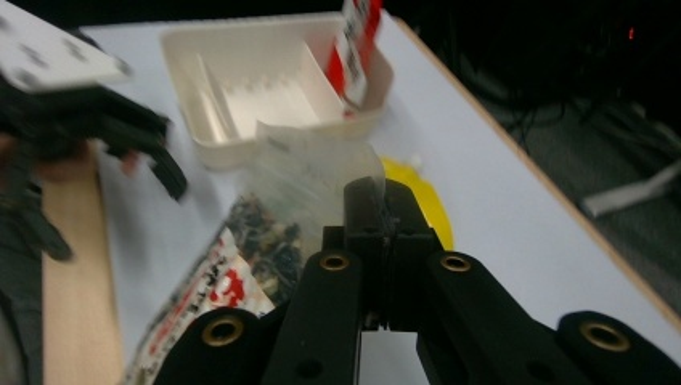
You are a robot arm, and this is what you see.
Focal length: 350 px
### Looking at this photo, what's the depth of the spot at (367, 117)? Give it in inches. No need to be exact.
The spot at (367, 117) sits about 16 in away.

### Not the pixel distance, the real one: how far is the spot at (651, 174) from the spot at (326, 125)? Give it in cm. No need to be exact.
That's roughly 178 cm.

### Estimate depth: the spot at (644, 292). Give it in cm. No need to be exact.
Maybe 39 cm.

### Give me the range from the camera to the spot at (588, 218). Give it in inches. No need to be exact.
It's 51 in away.

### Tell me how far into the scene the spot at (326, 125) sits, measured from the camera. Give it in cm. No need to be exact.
Somewhere near 39 cm.

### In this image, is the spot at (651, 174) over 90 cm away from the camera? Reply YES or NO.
YES

